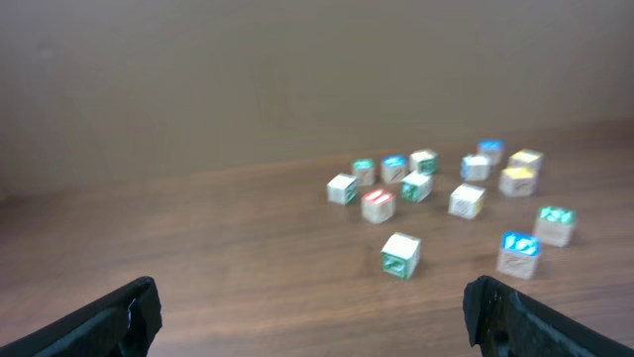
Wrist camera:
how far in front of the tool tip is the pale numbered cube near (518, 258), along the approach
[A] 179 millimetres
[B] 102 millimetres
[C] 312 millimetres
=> A
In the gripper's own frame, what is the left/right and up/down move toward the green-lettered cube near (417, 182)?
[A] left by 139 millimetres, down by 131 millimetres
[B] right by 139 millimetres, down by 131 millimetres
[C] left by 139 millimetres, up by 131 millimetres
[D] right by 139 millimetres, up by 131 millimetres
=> B
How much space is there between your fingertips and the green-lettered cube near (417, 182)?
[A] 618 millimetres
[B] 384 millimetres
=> B
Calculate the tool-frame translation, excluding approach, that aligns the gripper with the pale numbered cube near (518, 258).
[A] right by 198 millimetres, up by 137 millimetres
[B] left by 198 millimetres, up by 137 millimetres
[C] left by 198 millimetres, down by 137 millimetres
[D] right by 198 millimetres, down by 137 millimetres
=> D
